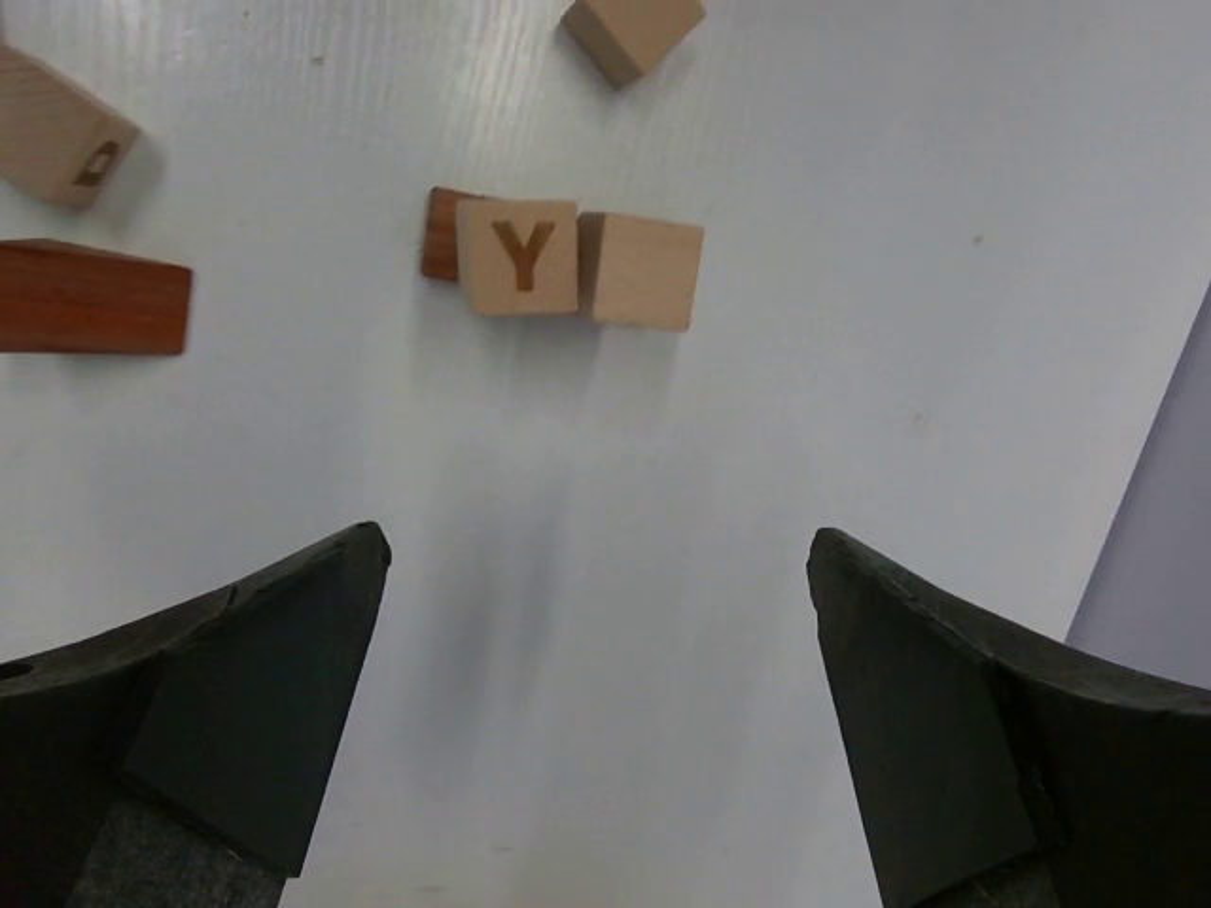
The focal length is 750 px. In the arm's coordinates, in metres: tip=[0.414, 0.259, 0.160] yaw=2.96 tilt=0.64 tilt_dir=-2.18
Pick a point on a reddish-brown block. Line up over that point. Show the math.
Reddish-brown block: pixel (69, 297)
Going straight down, the gripper lands at: (496, 389)
Offset right in the image ~ -0.124 m
Offset up in the image ~ 0.041 m
Image right, in the arm's axes = (cos(yaw), sin(yaw)) = (cos(2.96), sin(2.96)) = (-0.984, 0.181)
Image up, in the arm's axes = (-sin(yaw), cos(yaw)) = (-0.181, -0.984)
Move = offset right * image right + offset up * image up = -0.124 * (-0.984, 0.181) + 0.041 * (-0.181, -0.984) = (0.115, -0.063) m
Goal = tip + move = (0.414, 0.259) + (0.115, -0.063) = (0.529, 0.196) m
Length of the move = sqrt(0.115**2 + (-0.063)**2) = 0.131 m
Already lined up (within 0.02 m)? 0.131 >= 0.02, so no
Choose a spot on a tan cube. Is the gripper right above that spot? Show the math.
Tan cube: pixel (636, 260)
Going straight down, the gripper lands at: (496, 389)
Offset right in the image ~ 0.032 m
Offset up in the image ~ 0.051 m
Image right, in the arm's axes = (cos(yaw), sin(yaw)) = (cos(2.96), sin(2.96)) = (-0.984, 0.181)
Image up, in the arm's axes = (-sin(yaw), cos(yaw)) = (-0.181, -0.984)
Move = offset right * image right + offset up * image up = 0.032 * (-0.984, 0.181) + 0.051 * (-0.181, -0.984) = (-0.041, -0.044) m
Goal = tip + move = (0.414, 0.259) + (-0.041, -0.044) = (0.373, 0.215) m
Length of the move = sqrt((-0.041)**2 + (-0.044)**2) = 0.060 m
Lined up (within 0.02 m)? 0.060 >= 0.02, so no
